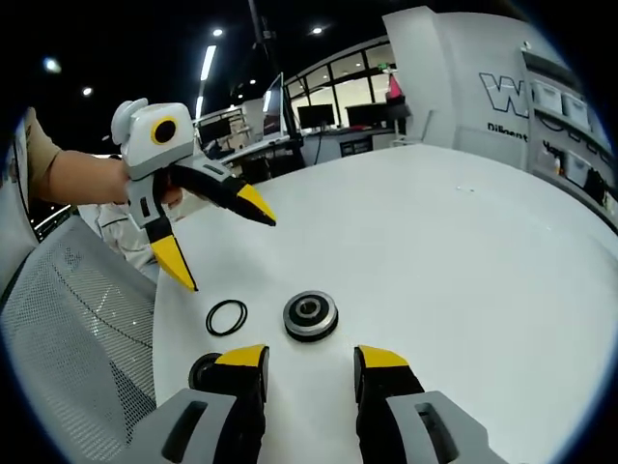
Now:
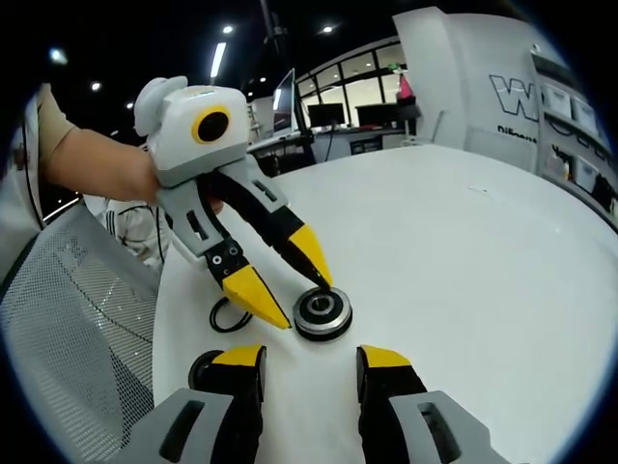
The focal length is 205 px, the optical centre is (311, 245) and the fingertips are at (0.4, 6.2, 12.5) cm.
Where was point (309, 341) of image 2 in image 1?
[299, 343]
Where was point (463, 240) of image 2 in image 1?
[449, 240]
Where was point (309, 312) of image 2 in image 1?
[298, 315]
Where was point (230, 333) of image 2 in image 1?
[225, 336]
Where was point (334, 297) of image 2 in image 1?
[320, 300]
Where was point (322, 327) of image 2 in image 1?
[310, 328]
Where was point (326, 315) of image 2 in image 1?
[314, 318]
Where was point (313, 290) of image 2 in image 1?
[301, 295]
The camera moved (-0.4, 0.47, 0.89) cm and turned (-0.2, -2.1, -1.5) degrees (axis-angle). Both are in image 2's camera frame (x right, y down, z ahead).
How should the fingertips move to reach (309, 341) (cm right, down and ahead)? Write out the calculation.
Same point in image 1: (299, 343)
Lens distortion: small
Without the rotation = (299, 343) rotated by (0.2, 2.1, 1.5) degrees = (304, 342)
Disparity in x = 304 − 309 = -5 px, too small to triangulate
Estimated depth ≈ 13.7 cm
Right of the camera ≈ -0.1 cm
Down from the camera ≈ 6.9 cm
Offset = (right, down, depth) − fingertips = (-0.1, 6.9, 13.7) − (0.4, 6.2, 12.5) = (-0.5, 0.7, 1.2) cm
Between the fingers? maybe
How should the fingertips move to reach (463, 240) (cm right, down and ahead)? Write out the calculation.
Same point in image 1: (449, 240)
Lens distortion: too large to triangulate
Estimated depth ≈ 19.6 cm
Right of the camera ≈ 18.2 cm
Down from the camera ≈ -0.7 cm
Offset = (right, down, depth) − fingertips = (18.2, -0.7, 19.6) − (0.4, 6.2, 12.5) = (17.8, -6.9, 7.1) cm
Between the fingers? no
